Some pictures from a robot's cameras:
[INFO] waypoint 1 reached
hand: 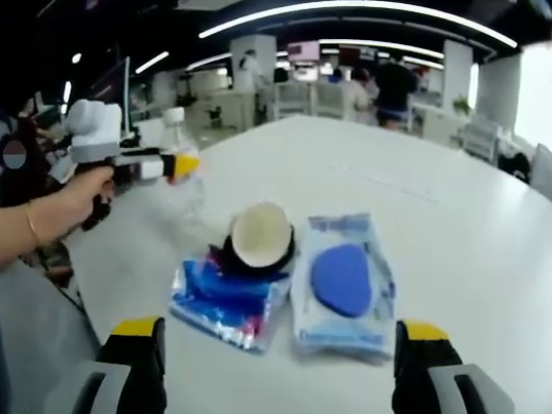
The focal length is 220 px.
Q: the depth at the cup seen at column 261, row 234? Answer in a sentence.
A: The depth is 25.2 cm.
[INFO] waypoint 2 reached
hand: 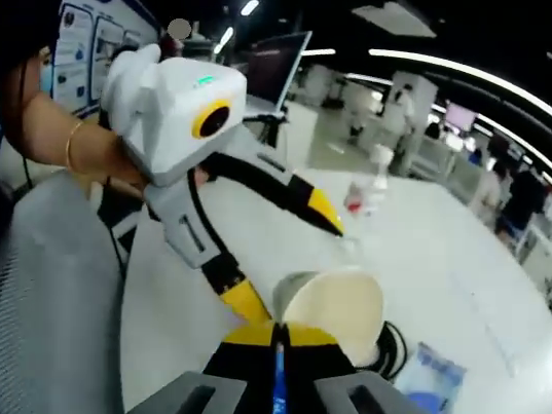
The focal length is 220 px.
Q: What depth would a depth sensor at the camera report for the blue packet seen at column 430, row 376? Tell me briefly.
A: Estimated at 15.7 cm.
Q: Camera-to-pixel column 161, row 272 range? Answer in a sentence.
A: I'd estimate 25.4 cm.
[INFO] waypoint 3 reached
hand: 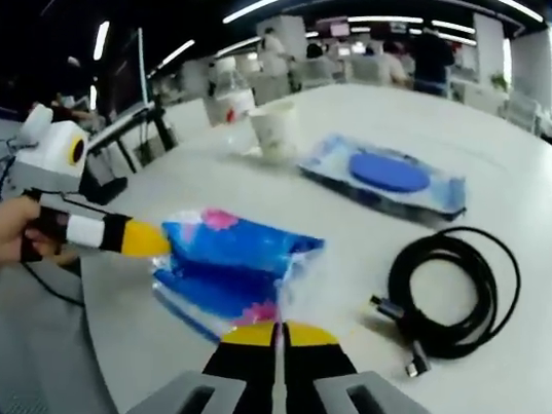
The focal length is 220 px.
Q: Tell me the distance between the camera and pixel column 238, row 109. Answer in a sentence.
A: It's about 32.6 cm away.
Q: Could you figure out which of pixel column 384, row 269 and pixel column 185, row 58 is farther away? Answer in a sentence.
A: Pixel column 185, row 58 sits farther back.
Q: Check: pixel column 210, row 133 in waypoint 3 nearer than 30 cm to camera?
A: no
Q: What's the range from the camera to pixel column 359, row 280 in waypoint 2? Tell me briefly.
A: Close to 12.5 cm.
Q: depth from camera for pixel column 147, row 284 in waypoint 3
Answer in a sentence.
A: Its depth is about 18.8 cm.
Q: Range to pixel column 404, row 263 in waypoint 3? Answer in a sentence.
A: It's 14.4 cm away.
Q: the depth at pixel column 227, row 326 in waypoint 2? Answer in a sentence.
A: That's 21.3 cm.
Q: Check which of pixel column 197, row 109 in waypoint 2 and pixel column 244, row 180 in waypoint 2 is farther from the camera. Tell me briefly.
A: Looks like pixel column 244, row 180 in waypoint 2.
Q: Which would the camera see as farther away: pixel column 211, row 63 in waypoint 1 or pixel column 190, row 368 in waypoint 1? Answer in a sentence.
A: Pixel column 211, row 63 in waypoint 1 is deeper.
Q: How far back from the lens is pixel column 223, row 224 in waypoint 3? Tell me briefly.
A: Estimated at 19.7 cm.
